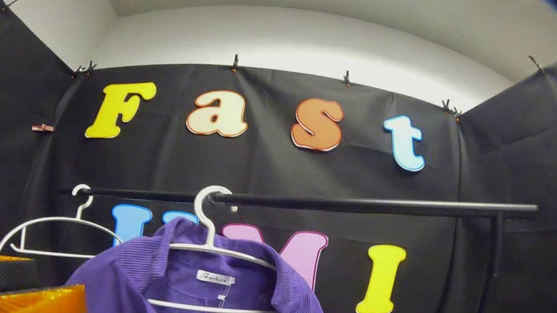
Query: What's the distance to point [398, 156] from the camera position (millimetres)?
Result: About 973 millimetres
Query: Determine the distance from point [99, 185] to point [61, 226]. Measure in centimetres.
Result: About 23.7 centimetres
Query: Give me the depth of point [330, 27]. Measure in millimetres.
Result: About 1778 millimetres
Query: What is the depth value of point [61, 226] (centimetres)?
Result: About 67.1 centimetres
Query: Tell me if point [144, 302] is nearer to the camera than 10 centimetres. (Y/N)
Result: N
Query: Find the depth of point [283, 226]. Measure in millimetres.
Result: About 814 millimetres
